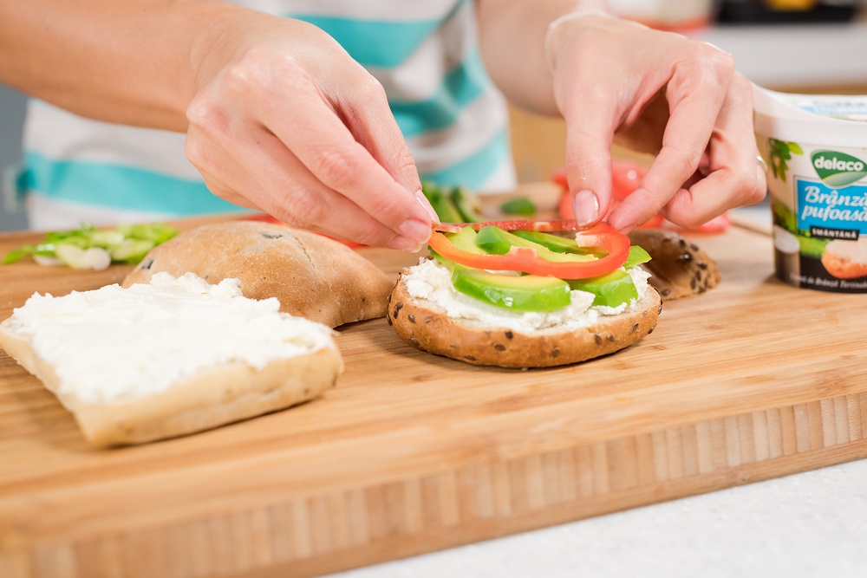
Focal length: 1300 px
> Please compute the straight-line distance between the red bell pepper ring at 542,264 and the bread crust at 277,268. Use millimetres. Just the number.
118
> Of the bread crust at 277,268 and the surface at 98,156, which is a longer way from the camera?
surface at 98,156
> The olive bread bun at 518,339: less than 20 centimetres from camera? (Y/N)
N
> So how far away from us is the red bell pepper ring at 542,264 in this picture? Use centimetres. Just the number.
50.7
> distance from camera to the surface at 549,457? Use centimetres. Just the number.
45.3
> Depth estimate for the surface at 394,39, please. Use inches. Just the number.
29.7
